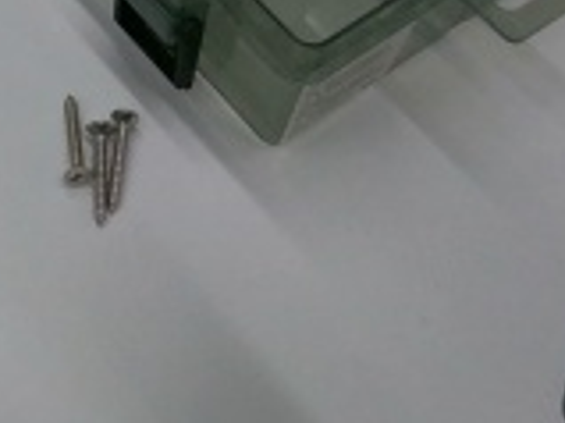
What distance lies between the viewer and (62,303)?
0.161 meters

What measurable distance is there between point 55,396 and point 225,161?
0.221 ft

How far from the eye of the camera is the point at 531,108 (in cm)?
20.8

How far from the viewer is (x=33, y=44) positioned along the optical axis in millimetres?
188

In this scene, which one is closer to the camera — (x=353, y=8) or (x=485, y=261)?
(x=485, y=261)

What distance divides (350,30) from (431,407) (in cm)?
7.9

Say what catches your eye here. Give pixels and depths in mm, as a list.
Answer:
- screws (97, 158): 176 mm

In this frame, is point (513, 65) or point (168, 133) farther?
point (513, 65)

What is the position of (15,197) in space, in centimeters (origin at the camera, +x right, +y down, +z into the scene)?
(-6.1, -0.3, 16.9)

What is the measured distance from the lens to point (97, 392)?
155 mm

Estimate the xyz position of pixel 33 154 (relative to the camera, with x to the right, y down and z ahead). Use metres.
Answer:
(-0.058, -0.013, 0.175)

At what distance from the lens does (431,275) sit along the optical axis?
18.2 centimetres

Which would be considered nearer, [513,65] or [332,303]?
[332,303]

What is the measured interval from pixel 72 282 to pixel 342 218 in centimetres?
6.4

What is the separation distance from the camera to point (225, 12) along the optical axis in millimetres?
158

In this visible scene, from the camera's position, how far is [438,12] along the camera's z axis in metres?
0.180

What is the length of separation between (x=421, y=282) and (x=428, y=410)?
29mm

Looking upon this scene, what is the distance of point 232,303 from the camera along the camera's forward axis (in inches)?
6.65
